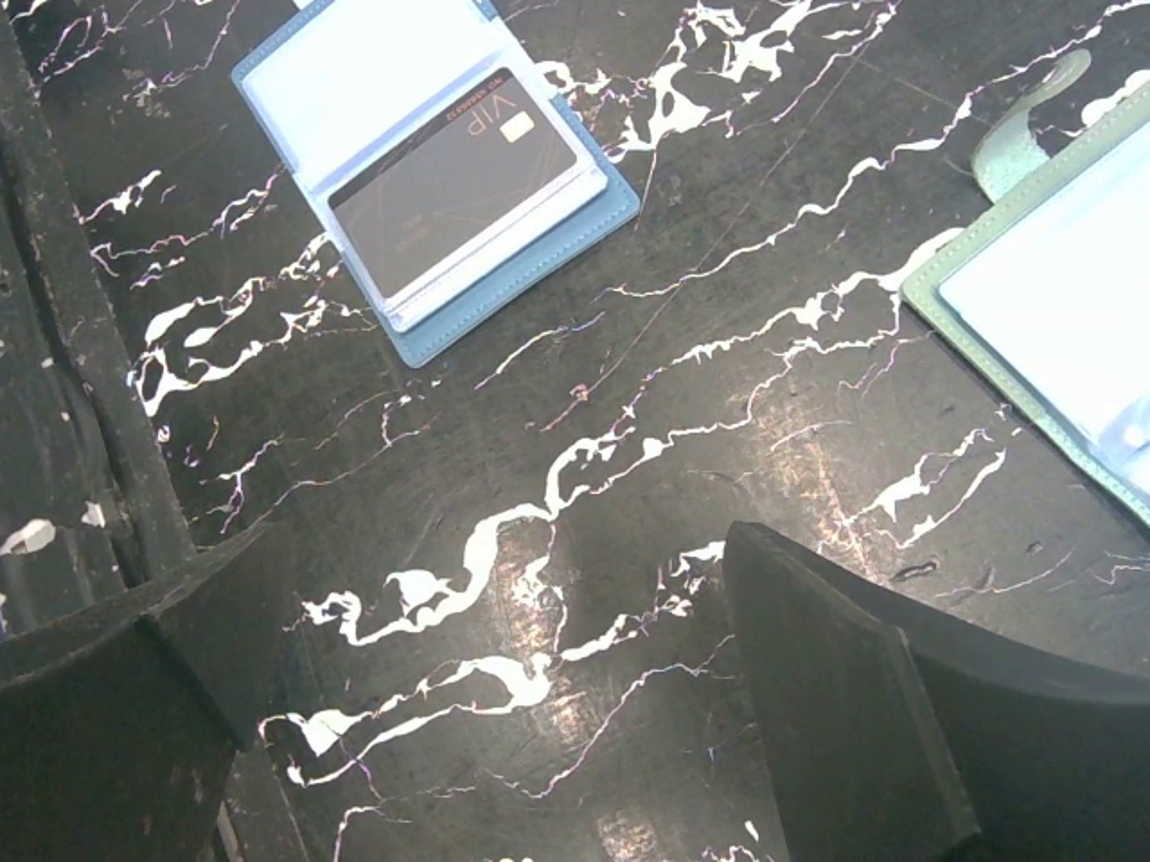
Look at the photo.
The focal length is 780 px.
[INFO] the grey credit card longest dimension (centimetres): 8.5
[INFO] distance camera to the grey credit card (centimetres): 28.6
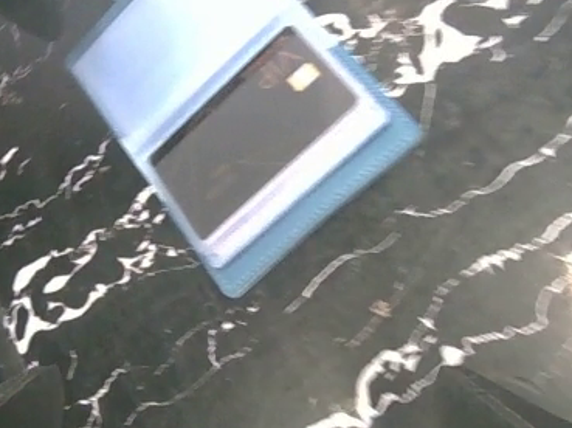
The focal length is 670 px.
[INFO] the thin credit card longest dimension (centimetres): 8.6
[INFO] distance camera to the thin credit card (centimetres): 27.8
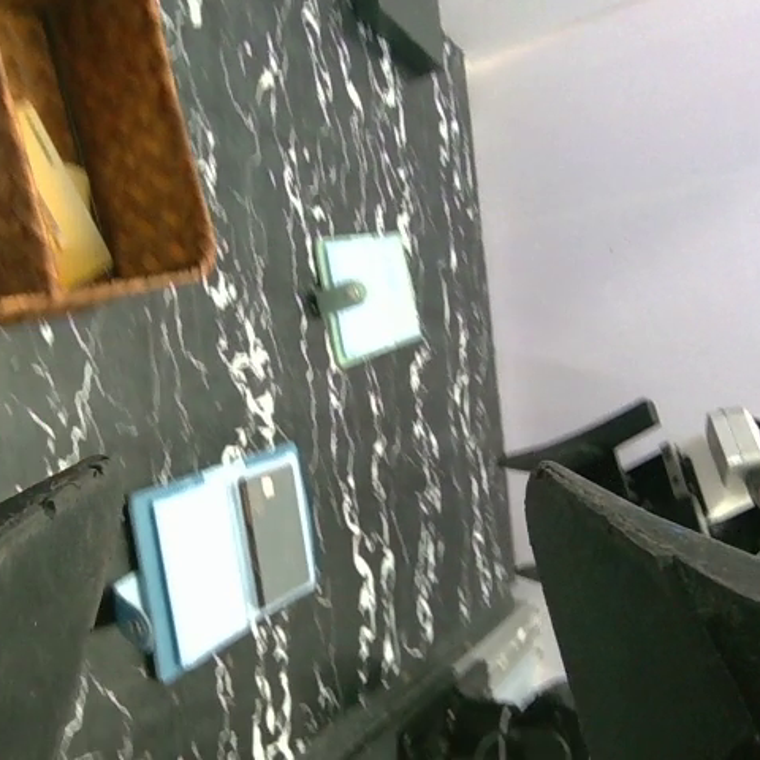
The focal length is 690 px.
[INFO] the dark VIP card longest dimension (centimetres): 8.5
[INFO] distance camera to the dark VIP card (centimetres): 45.5
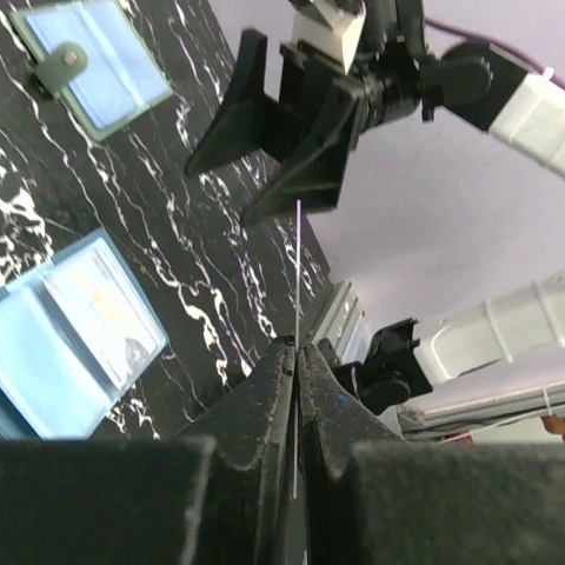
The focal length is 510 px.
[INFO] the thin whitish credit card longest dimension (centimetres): 9.1
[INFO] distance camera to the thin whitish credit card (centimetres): 34.4
